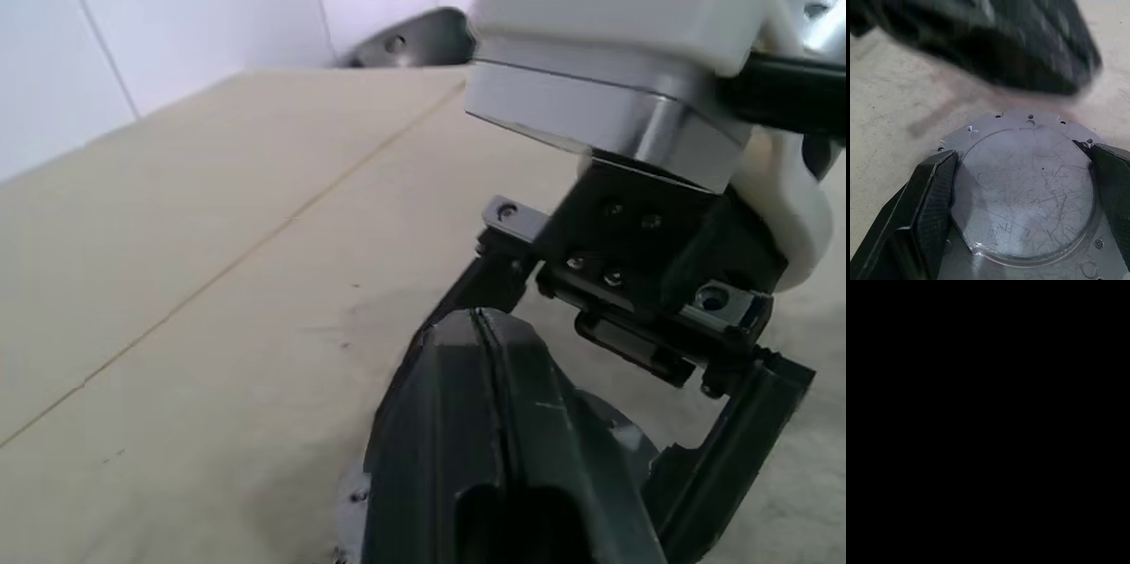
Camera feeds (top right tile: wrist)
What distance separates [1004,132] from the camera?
0.356 feet

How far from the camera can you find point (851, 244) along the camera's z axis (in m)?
0.108

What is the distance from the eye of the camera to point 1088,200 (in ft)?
0.282

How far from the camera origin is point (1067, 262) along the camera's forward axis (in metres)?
0.075

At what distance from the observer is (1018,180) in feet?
0.302

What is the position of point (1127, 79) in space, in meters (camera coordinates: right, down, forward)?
(0.104, -0.046, 0.168)

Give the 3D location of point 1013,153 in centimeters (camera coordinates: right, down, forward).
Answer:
(1.0, 0.6, 10.0)

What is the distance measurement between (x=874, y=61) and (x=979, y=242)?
154 mm

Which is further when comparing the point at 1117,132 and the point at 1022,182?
the point at 1117,132

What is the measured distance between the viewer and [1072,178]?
0.299ft

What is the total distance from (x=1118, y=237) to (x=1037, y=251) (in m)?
0.028

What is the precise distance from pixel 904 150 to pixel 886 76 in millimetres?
64

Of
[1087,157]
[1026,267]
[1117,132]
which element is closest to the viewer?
[1026,267]

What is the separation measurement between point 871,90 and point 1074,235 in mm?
150

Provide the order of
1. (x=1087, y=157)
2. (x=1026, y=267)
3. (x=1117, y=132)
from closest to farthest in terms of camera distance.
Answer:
(x=1026, y=267), (x=1087, y=157), (x=1117, y=132)

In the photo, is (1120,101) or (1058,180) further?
(1120,101)

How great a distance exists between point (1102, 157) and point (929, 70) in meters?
0.134

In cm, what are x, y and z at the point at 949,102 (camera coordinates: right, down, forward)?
(-2.7, -2.5, 15.6)

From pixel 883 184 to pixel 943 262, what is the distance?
6.2 cm

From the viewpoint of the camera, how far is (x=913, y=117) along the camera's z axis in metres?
0.148

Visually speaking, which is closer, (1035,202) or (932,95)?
(1035,202)

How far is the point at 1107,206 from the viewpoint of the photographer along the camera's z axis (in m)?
0.082

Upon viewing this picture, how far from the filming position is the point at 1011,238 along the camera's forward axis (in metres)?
0.079
